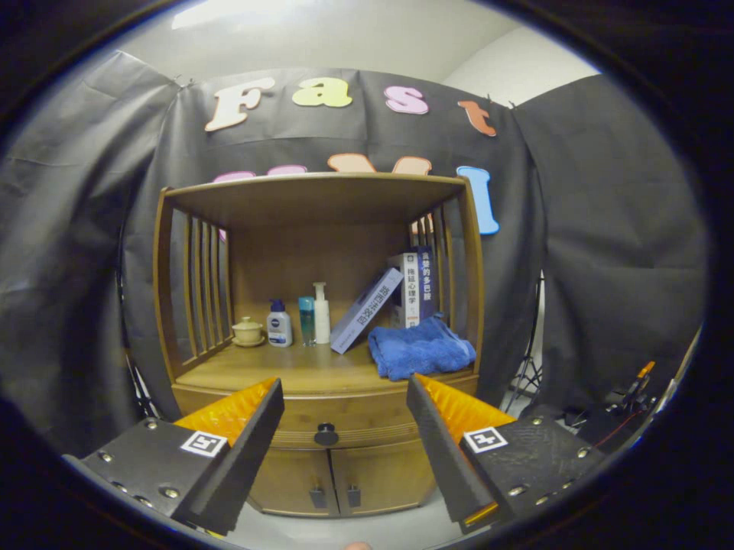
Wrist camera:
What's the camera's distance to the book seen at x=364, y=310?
54.8 centimetres

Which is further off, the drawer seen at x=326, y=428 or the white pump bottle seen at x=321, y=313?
the white pump bottle

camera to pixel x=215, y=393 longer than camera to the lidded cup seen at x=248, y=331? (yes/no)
no

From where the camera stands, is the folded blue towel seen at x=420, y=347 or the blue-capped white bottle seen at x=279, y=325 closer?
the folded blue towel

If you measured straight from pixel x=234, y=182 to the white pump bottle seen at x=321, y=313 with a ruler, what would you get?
43.0 centimetres

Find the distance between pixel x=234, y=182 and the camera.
33.2 centimetres

